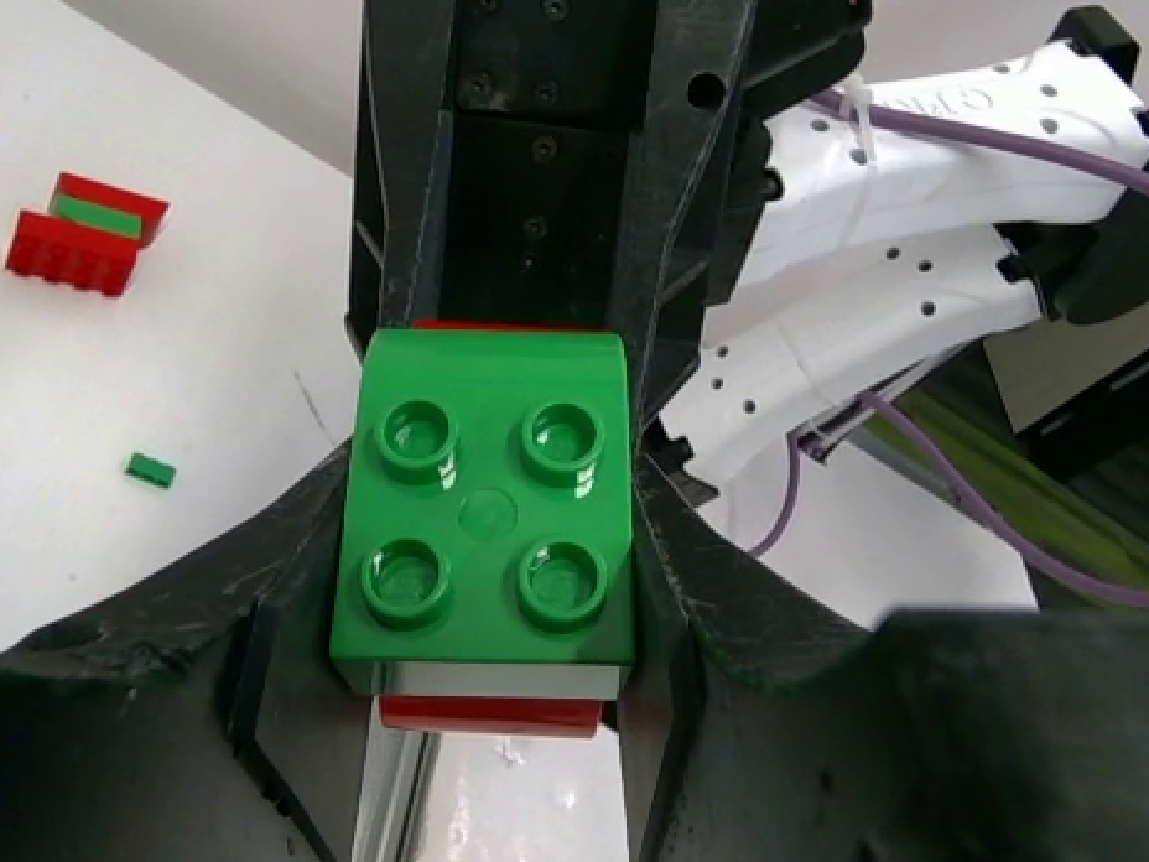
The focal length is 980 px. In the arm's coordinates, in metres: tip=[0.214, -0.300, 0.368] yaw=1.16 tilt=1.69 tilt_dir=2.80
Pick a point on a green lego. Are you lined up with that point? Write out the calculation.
Green lego: pixel (484, 548)
Going straight down, the gripper lands: below the picture
Error right in the picture ≈ -0.013 m
Error up in the picture ≈ -0.034 m (as if seen from straight overhead; perspective puts the point's pixel above the landing spot)
Picture right, in the arm's axes = (cos(yaw), sin(yaw)) = (cos(1.16), sin(1.16)) = (0.399, 0.917)
Picture up, in the arm's axes = (-sin(yaw), cos(yaw)) = (-0.917, 0.399)
Move = error right × picture right + error up × picture up = -0.013 × (0.399, 0.917) + (-0.034) × (-0.917, 0.399) = (0.026, -0.025) m
Target = tip + move = (0.214, -0.300) + (0.026, -0.025) = (0.240, -0.325) m
Length of the move = √(0.026² + (-0.025)²) = 0.036 m
Lined up (within 0.02 m)? 0.036 ≥ 0.02, so no
